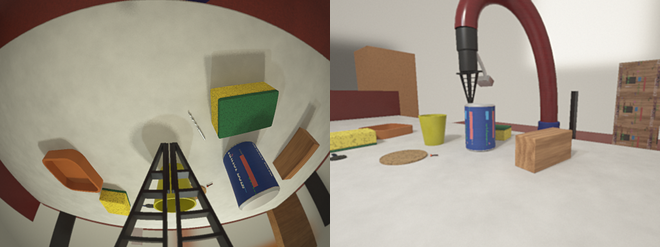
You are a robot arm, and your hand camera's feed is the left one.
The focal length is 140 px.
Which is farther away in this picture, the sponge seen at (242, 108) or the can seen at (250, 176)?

The can.

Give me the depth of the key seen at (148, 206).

0.375m.

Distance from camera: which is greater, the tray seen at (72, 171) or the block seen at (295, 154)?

The tray.

